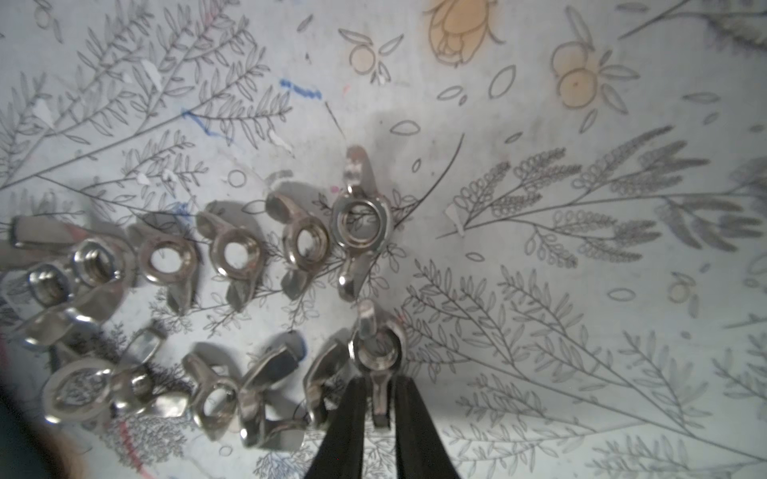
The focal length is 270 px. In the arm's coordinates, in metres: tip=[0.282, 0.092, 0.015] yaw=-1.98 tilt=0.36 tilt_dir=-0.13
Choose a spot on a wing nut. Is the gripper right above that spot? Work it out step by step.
Wing nut: at (378, 353)
Where the gripper would land: (381, 393)
Error right in the picture ≈ -0.002 m
Error up in the picture ≈ 0.014 m
Picture right, in the arm's axes = (cos(yaw), sin(yaw)) = (cos(-1.98), sin(-1.98)) = (-0.398, -0.917)
Picture up, in the arm's axes = (-sin(yaw), cos(yaw)) = (0.917, -0.398)
Move = error right × picture right + error up × picture up = -0.002 × (-0.398, -0.917) + 0.014 × (0.917, -0.398) = (0.014, -0.004) m
Target = tip + move = (0.282, 0.092) + (0.014, -0.004) = (0.296, 0.088) m
Length of the move = √(0.014² + (-0.004)²) = 0.015 m
Lined up (within 0.02 m)? 0.015 < 0.02, so yes
